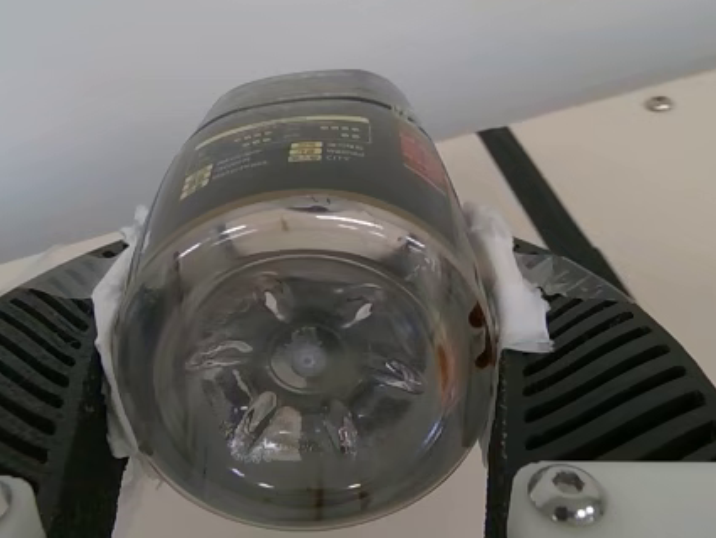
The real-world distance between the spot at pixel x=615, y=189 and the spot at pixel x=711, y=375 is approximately 107 mm.
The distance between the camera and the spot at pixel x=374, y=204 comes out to 88 mm.
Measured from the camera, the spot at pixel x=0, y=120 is 370 mm away.
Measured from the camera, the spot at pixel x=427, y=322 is 92 mm away.
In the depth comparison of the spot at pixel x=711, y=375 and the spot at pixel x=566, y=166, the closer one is the spot at pixel x=711, y=375.
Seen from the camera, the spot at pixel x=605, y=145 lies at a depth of 331 mm.
